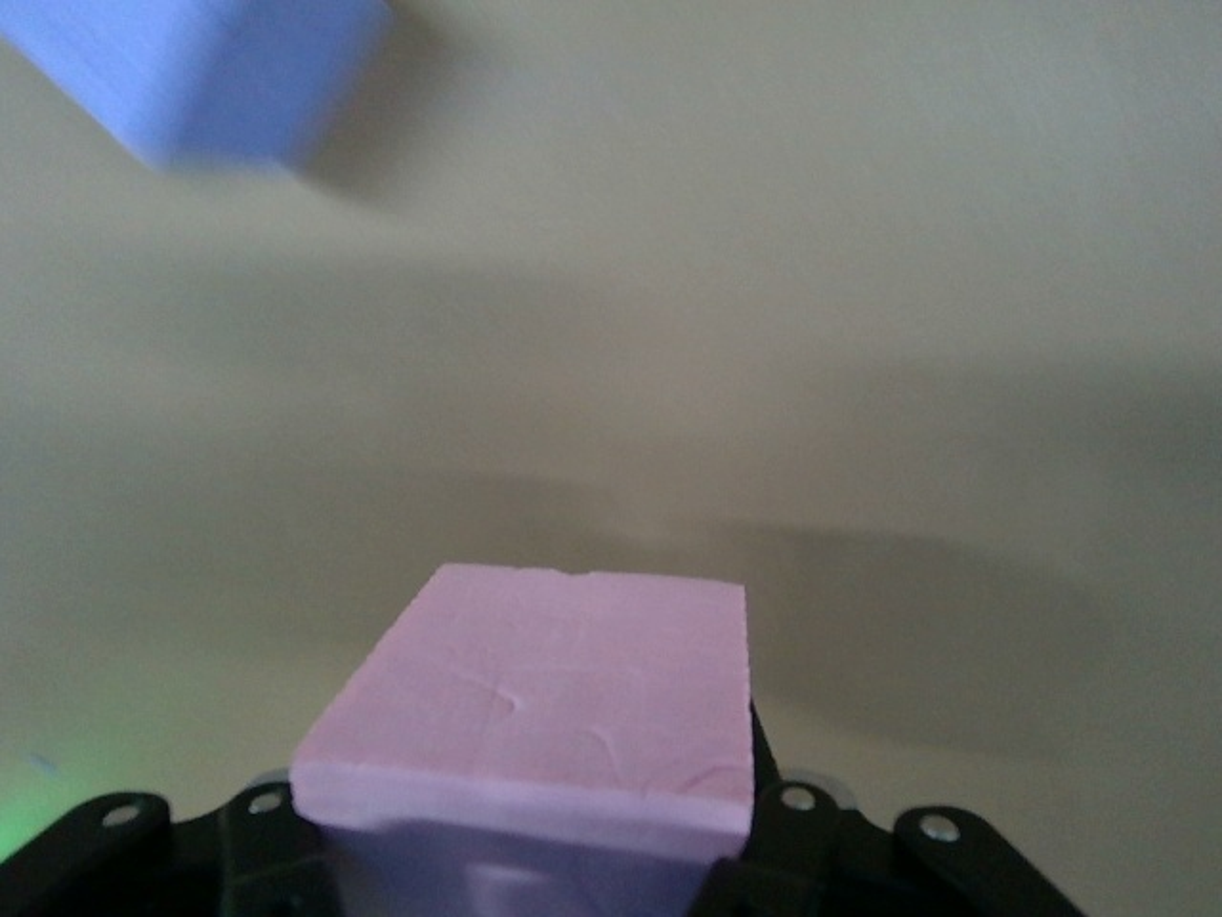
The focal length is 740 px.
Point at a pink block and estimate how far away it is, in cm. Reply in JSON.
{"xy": [537, 746], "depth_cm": 11.1}
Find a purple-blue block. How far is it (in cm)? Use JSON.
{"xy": [197, 81], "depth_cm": 16.2}
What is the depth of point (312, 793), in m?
0.106
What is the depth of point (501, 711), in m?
0.118
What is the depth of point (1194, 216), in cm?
18.9
